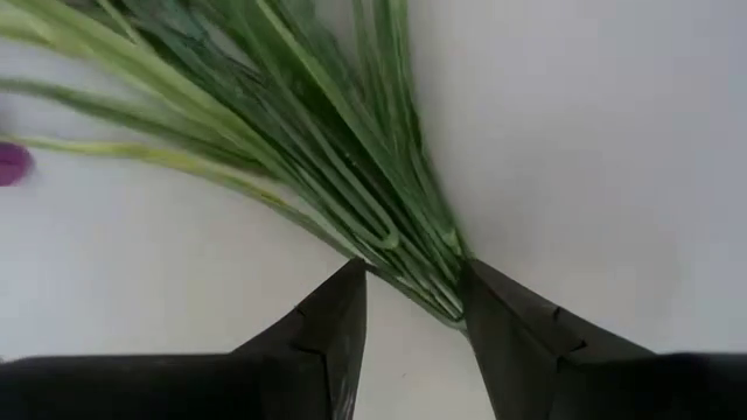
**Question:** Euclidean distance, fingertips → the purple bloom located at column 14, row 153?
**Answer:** Approximately 12.9 centimetres.

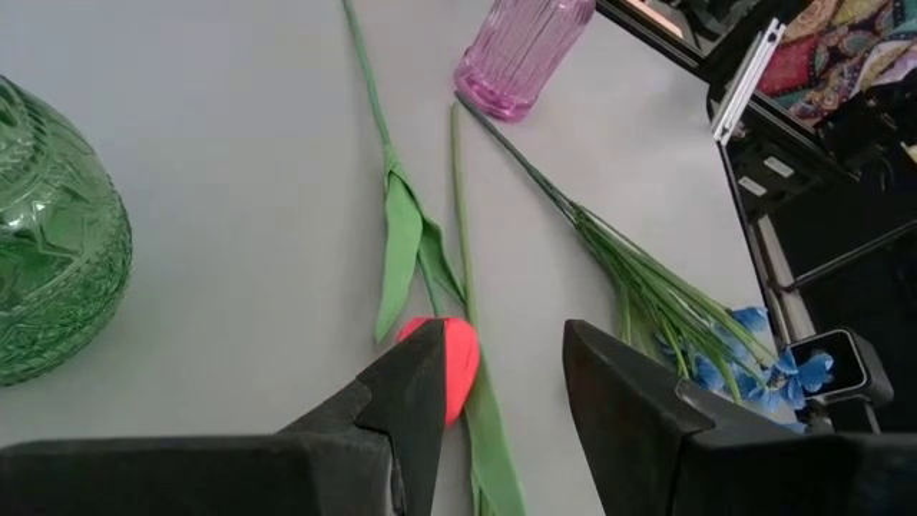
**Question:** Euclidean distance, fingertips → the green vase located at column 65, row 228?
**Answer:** Approximately 10.9 centimetres.

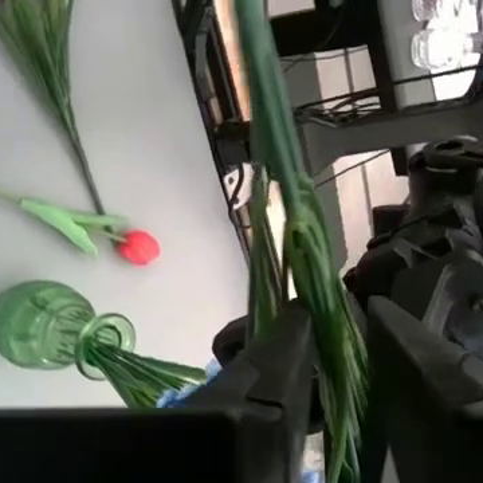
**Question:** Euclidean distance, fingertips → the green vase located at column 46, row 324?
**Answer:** Approximately 31.9 centimetres.

